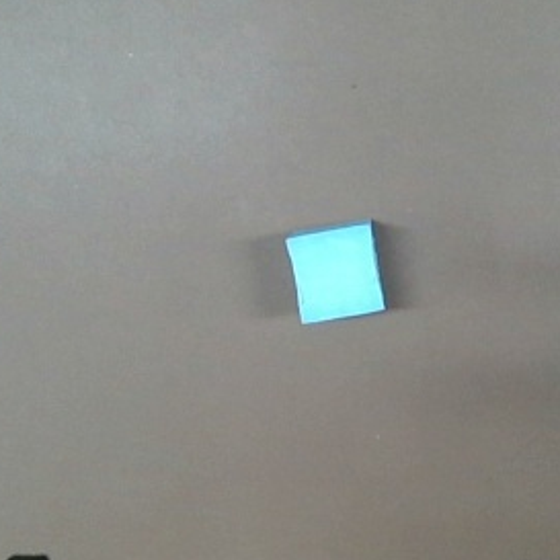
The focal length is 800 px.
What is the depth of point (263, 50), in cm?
58.9
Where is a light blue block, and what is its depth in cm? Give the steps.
Pixel: (337, 269)
Edges: (328, 228), (342, 317)
Size in the image = sqrt((342 - 328)^2 + (317 - 228)^2) = 90 px
True size ≈ 6.4 cm
Depth = focal length * true size / size in the image = 800 * 6.4 / 90 = 56.9 cm
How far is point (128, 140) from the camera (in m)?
0.601
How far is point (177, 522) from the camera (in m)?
0.649
